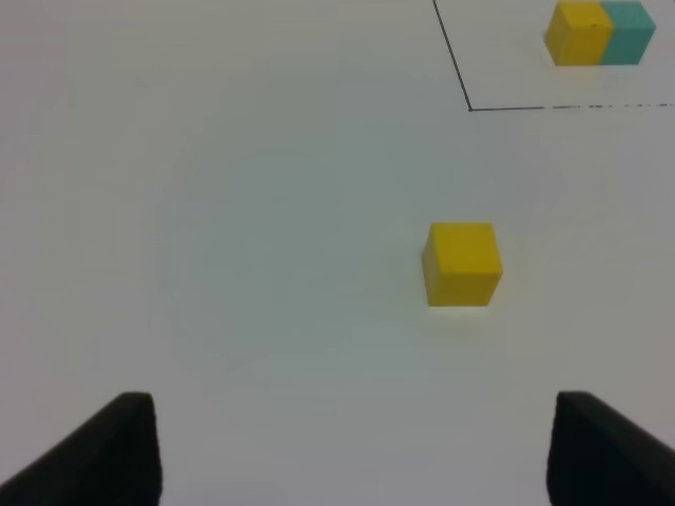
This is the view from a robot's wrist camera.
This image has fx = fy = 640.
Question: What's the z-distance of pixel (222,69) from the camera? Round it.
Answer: 53 cm

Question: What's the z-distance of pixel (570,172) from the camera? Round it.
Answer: 47 cm

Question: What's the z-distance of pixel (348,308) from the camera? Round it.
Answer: 40 cm

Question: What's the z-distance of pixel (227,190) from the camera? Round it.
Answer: 45 cm

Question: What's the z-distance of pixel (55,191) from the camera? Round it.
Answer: 45 cm

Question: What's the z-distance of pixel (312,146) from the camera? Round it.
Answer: 48 cm

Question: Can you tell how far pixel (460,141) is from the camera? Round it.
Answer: 49 cm

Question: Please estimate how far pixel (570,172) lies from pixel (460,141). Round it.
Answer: 8 cm

